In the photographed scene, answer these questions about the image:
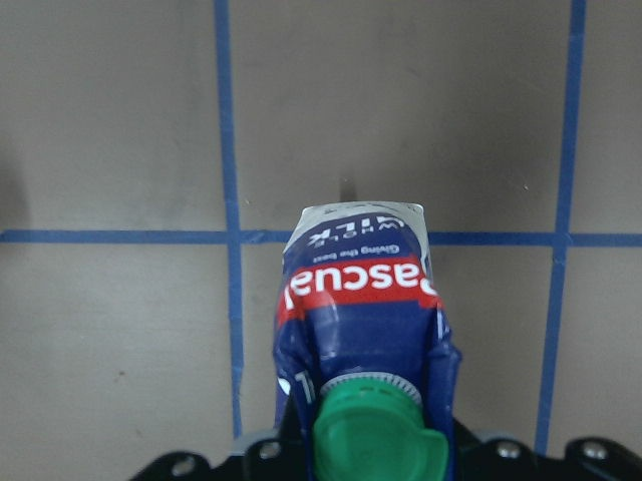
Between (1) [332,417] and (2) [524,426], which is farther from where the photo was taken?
(2) [524,426]

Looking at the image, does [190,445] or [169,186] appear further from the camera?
[190,445]

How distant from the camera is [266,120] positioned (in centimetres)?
32.7

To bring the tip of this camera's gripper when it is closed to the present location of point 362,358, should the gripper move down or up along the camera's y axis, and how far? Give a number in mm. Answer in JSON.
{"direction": "up", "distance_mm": 26}

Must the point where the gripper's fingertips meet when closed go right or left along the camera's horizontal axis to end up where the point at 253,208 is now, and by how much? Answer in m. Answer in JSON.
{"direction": "left", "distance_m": 0.062}

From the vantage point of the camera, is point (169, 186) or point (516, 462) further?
point (169, 186)

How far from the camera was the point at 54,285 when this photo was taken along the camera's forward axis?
0.356m

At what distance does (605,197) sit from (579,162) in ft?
0.105

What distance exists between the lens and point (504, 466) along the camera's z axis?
0.342ft

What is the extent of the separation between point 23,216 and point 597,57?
1.384ft

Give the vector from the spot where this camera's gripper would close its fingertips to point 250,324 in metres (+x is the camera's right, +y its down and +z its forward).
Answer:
(-0.067, 0.006, 0.196)

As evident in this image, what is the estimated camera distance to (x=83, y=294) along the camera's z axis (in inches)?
14.03

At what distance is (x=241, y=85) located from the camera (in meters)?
0.323

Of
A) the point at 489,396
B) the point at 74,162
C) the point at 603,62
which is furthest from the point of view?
the point at 489,396

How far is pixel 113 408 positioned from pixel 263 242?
0.185m

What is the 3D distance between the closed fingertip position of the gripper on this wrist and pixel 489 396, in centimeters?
23.9

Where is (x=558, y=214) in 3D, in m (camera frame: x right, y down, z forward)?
(0.167, -0.018, 0.332)

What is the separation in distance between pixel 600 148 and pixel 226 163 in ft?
0.858

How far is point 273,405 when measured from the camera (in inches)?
14.49

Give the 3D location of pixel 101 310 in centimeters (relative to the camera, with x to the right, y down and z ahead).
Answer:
(-17.0, 5.4, 35.8)

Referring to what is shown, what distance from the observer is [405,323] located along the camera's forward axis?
0.418ft

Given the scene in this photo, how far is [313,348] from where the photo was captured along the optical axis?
0.426ft

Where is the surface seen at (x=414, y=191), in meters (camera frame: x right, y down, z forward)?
(0.065, -0.035, 0.332)

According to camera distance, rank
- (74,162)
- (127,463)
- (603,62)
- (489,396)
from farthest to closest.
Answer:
(127,463)
(489,396)
(74,162)
(603,62)

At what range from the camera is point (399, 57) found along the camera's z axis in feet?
1.035

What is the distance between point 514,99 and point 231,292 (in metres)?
0.243

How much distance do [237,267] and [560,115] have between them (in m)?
0.251
